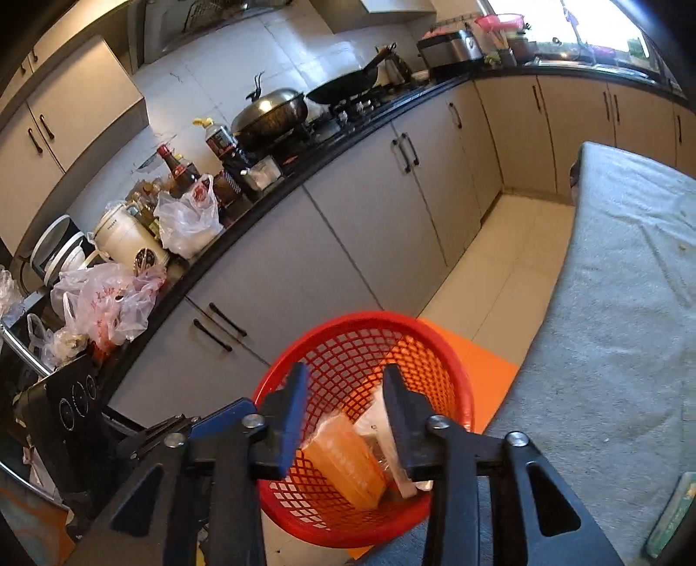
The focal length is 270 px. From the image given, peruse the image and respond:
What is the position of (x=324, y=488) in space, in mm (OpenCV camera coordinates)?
(-20, 200, 233)

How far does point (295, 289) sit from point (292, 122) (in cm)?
56.8

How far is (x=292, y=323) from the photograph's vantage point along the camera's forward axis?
0.73m

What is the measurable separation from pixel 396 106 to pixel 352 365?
83.4 cm

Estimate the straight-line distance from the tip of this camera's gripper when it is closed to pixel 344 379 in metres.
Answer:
0.17

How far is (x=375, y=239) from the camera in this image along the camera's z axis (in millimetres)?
819

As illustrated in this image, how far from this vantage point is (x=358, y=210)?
0.75m

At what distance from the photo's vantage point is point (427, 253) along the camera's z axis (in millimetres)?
1013

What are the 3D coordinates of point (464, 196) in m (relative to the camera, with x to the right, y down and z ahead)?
(0.553, -0.477, 1.066)

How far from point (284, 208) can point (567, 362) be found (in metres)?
0.62

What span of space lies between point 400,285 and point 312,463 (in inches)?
31.41

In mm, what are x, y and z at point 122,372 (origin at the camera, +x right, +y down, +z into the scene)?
(-533, 172, 463)

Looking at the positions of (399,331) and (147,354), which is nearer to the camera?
(399,331)

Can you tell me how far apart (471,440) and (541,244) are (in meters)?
1.34

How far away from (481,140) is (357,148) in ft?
2.75

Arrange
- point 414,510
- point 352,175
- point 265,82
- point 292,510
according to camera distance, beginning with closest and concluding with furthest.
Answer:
point 414,510
point 292,510
point 352,175
point 265,82

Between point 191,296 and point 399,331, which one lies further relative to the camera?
point 191,296

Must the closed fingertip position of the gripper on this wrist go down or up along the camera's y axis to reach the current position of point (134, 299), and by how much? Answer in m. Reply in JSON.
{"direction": "up", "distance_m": 0.038}

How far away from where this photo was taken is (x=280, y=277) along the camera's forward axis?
0.67 m

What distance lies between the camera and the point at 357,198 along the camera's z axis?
72.9cm

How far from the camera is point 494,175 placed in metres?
1.21

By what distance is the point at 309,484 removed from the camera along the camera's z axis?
227mm

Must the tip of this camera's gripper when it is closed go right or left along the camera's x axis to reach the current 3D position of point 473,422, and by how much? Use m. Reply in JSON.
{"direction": "right", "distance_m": 0.082}

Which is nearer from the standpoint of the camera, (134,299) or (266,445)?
(266,445)

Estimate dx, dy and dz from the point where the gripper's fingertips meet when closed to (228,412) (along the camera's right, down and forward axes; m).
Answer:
(-0.085, 0.045, 0.041)

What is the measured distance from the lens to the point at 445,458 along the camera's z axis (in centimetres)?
6.1

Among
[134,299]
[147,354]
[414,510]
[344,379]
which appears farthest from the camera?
[147,354]
